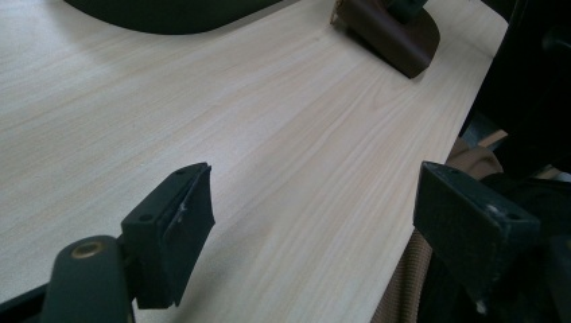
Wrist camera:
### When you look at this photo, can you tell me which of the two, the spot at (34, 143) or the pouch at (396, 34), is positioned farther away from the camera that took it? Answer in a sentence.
Of the two, the spot at (34, 143) and the pouch at (396, 34), the farther is the pouch at (396, 34).

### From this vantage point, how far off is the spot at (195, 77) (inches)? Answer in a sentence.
The range from the camera to the spot at (195, 77) is 7.5 in.

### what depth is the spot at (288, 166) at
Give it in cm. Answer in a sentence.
The camera sees the spot at (288, 166) at a depth of 18.0 cm.

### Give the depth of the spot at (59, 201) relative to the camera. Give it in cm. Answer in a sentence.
From where the picture was taken, the spot at (59, 201) is about 12.8 cm away.

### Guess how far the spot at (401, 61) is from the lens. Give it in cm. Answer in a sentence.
The spot at (401, 61) sits 27.1 cm from the camera.

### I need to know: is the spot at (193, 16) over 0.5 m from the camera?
no

